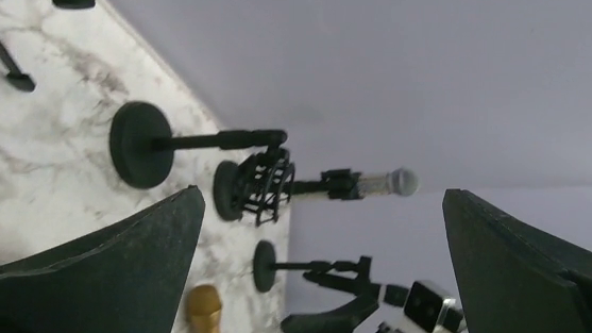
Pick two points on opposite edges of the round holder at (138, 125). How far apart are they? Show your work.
Real size: about 10.4 cm
Edge pixels: (141, 102), (141, 188)
Apparent size = 188 - 102 = 86 px
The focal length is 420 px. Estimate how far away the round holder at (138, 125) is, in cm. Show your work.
Depth = focal length * real size / apparent size = 420 * 10.4 / 86 = 50.8 cm
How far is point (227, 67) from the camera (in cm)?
60.9
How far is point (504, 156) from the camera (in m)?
0.887
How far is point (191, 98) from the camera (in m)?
0.649
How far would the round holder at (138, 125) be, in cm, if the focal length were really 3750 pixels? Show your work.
Depth = focal length * real size / apparent size = 3750 * 10.4 / 86 = 453.5 cm
